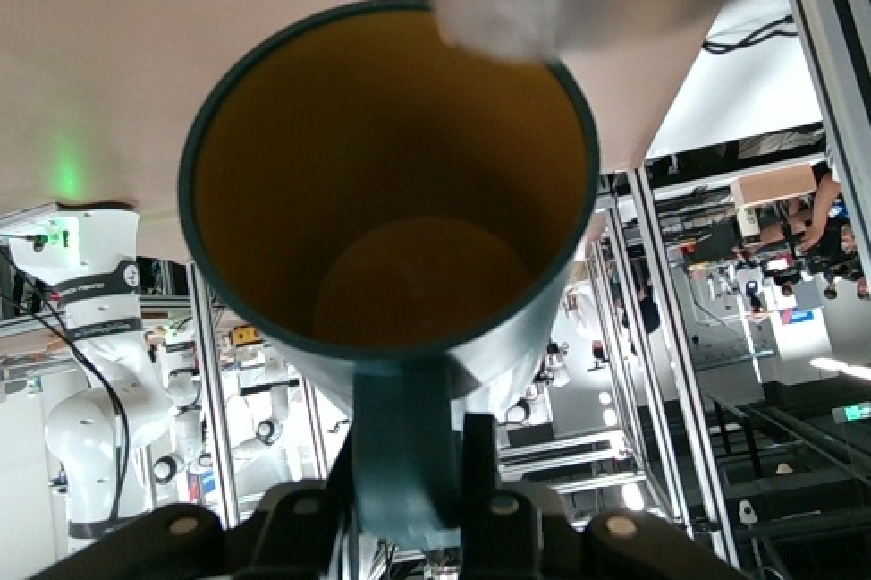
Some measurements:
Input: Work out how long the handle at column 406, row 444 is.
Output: 3.0 centimetres
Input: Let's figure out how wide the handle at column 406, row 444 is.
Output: 1.8 centimetres
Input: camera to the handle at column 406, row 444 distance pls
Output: 11.8 centimetres
